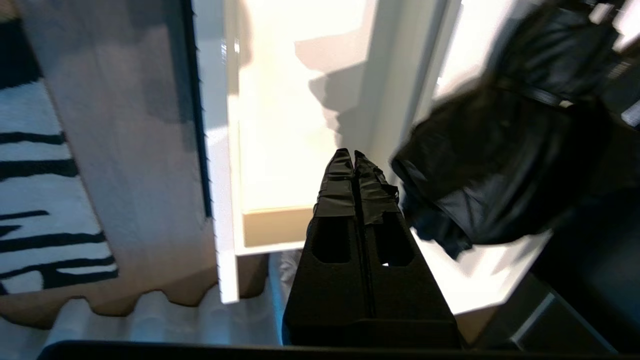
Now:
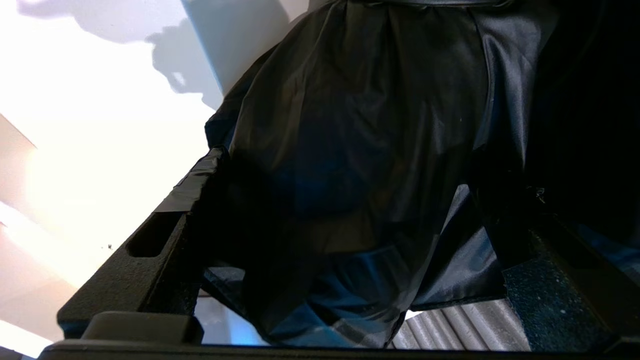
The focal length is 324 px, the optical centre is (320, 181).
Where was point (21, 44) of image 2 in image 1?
[276, 51]
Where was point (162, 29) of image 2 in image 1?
[347, 69]
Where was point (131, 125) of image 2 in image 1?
[295, 117]
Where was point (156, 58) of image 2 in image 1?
[334, 83]
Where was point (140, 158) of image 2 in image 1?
[285, 140]
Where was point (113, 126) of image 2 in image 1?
[285, 114]
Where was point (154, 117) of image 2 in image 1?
[310, 117]
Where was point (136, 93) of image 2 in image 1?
[311, 99]
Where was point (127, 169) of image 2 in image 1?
[273, 145]
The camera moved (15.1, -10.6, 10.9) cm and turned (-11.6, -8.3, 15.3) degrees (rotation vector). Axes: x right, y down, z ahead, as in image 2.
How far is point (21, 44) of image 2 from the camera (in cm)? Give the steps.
In image 1: (276, 51)
Lens distortion: small
Corrected for the turn = (276, 51) rotated by (11.6, 8.3, -15.3) degrees = (276, -17)
Disparity in x = 276 - 21 = 255 px
Pixels from centre = 276 - 320 = -44 px
Depth = (focal length * move right - pixels from centre * move ahead) / disparity = (324 * 15.1 - (-44) * 10.9) / 255 = (4892.4 - (-479.6)) / 255 = 5372 / 255 = 21.1 cm
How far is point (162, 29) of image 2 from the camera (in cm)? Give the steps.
In image 1: (347, 69)
Lens distortion: small
Corrected for the turn = (347, 69) rotated by (11.6, 8.3, -15.3) degrees = (356, -24)
Disparity in x = 356 - 162 = 194 px
Pixels from centre = 356 - 320 = 36 px
Depth = (focal length * move right - pixels from centre * move ahead) / disparity = (324 * 15.1 - 36 * 10.9) / 194 = (4892.4 - 392.4) / 194 = 4500 / 194 = 23.2 cm
